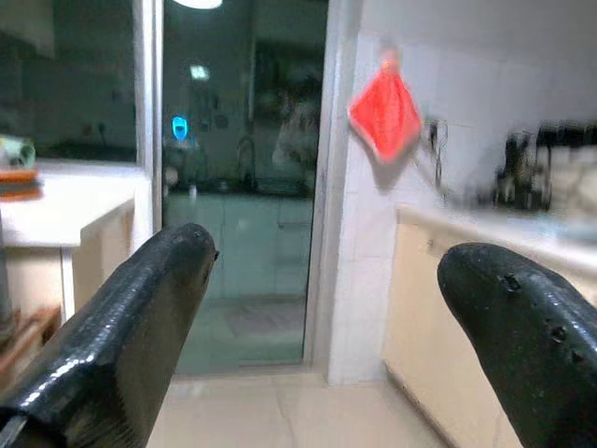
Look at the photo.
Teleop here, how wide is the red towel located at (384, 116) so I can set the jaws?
0.20 meters
